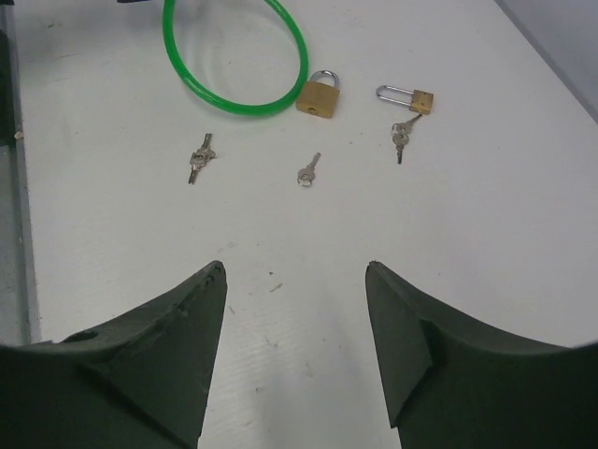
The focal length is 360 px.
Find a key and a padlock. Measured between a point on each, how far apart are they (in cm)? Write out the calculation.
Key: pixel (306, 175), depth ~ 42.9 cm
Padlock: pixel (319, 97), depth ~ 45.8 cm
Difference in the image plane ~ 10.3 cm
Depth difference = 45.8 - 42.9 = 2.9 cm
Distance = sqrt(difference in the image plane**2 + depth difference**2) = sqrt(10.3**2 + 2.9**2) = 10.7 cm
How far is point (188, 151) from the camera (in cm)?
44.0
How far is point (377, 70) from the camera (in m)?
0.499
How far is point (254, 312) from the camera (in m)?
0.365
